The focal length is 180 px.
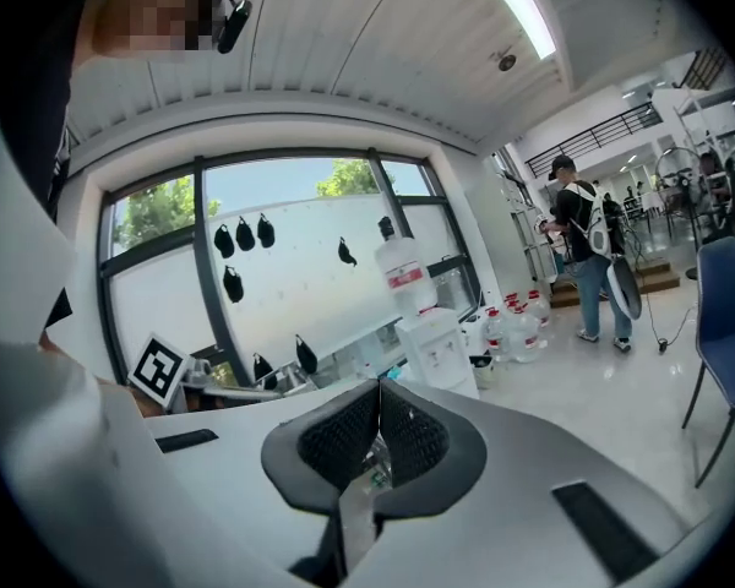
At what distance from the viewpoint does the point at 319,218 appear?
1.483 meters

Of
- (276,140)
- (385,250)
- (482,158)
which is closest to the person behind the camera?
(385,250)

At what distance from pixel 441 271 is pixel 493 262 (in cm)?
69.6

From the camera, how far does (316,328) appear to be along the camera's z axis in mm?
1356

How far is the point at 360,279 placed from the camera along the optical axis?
5.160 feet

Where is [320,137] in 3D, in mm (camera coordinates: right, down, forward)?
(-464, -1447, 1404)

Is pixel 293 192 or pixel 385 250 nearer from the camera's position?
pixel 385 250

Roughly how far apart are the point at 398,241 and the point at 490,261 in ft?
5.298

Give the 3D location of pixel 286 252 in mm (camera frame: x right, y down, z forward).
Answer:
(-617, -307, 1335)

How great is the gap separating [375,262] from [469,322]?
1.239m

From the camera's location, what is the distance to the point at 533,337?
1194 millimetres

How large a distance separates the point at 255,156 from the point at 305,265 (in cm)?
110.3

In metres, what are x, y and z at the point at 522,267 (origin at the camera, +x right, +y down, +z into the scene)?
(1.681, -0.284, 1.627)

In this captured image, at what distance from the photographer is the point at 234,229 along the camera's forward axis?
117.6cm

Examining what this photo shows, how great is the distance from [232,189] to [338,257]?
1.060 meters

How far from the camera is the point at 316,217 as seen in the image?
147.8 cm

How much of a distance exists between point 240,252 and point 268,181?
67.4 cm

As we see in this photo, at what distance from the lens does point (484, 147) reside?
2333mm

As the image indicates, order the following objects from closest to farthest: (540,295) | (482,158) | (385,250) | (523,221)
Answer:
(385,250)
(540,295)
(523,221)
(482,158)

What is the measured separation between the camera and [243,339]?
112.6cm

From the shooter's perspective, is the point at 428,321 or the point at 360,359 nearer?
the point at 428,321

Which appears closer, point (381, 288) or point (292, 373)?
point (292, 373)

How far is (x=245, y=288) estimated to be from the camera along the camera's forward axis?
1.179 m
